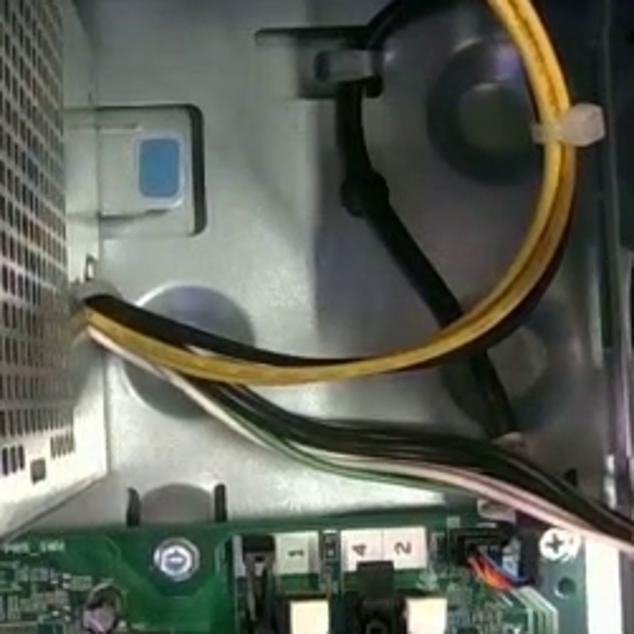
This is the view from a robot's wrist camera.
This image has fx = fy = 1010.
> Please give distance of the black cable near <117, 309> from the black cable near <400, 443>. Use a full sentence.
The distance separating the black cable near <117, 309> and the black cable near <400, 443> is roughly 59 millimeters.
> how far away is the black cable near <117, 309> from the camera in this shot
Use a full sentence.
The black cable near <117, 309> is at a depth of 177 millimeters.
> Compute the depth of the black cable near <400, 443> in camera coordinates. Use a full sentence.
The distance from the camera to the black cable near <400, 443> is 190 millimeters.
